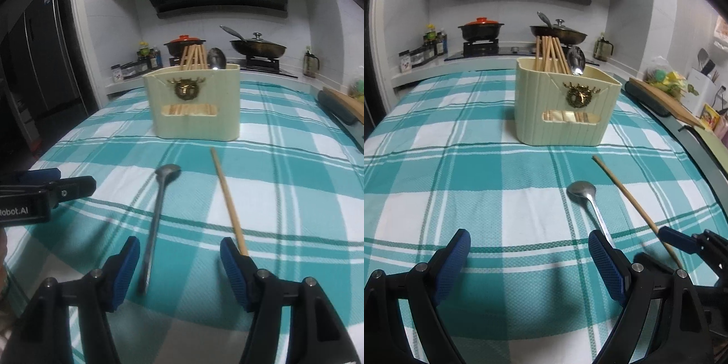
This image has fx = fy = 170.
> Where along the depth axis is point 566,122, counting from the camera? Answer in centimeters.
25
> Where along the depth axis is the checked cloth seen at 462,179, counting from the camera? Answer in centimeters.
21
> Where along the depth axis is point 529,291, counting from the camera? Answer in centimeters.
14
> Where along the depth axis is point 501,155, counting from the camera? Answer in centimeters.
25
